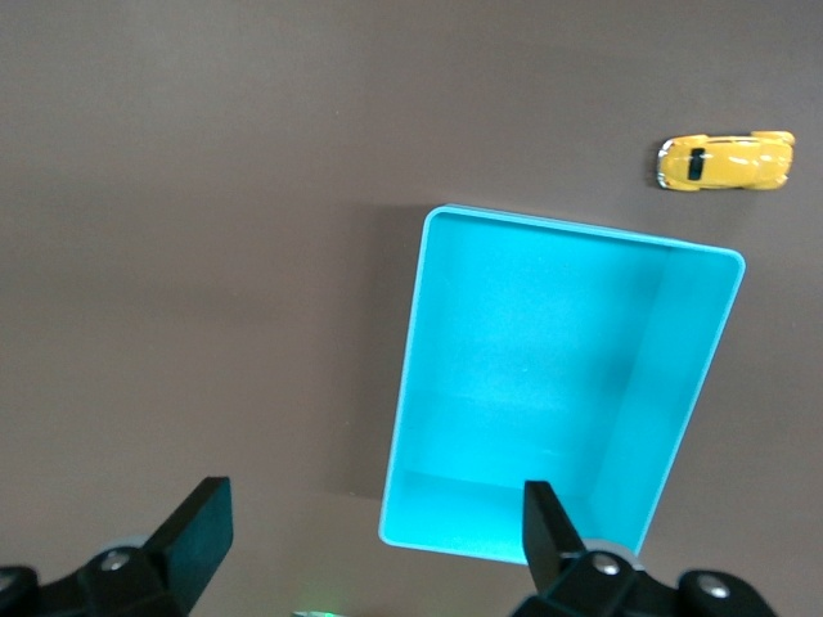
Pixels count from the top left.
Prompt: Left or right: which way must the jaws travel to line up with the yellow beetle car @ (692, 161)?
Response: Pretty sure it's right.

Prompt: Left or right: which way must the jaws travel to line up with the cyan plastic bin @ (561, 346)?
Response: Pretty sure it's right.

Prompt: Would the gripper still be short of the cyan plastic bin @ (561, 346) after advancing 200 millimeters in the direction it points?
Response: Yep.

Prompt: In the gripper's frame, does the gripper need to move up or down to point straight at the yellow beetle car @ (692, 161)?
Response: It's up.

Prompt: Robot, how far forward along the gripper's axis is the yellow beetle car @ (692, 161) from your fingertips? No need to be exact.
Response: Approximately 28 centimeters.

